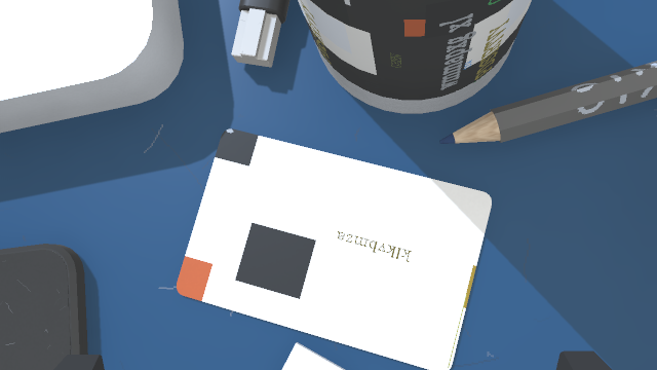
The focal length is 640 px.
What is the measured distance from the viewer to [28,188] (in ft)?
0.687

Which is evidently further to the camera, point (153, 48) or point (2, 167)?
point (2, 167)

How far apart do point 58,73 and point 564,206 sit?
152 mm

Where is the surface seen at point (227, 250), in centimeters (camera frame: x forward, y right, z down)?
(19.7, -3.1, 2.0)

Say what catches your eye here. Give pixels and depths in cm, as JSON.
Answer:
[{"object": "plug", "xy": [259, 31], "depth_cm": 19.5}, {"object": "card", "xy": [337, 248], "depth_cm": 19.2}]

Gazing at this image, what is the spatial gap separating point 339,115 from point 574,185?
0.240ft

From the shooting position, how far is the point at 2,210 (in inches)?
8.24

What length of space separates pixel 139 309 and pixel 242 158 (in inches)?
2.23

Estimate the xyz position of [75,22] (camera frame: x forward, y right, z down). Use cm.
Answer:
(21.3, -8.4, -5.4)

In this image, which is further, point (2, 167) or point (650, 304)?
point (2, 167)

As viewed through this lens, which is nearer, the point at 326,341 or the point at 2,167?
the point at 326,341

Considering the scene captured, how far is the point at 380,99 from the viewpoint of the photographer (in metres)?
0.187

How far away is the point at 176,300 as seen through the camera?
0.197 metres

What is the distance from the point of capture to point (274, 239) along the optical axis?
0.195 m

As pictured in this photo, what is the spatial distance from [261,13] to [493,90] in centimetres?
7.5

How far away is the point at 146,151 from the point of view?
0.206 meters

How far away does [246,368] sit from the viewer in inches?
7.53

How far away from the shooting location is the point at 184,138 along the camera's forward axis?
20.5cm
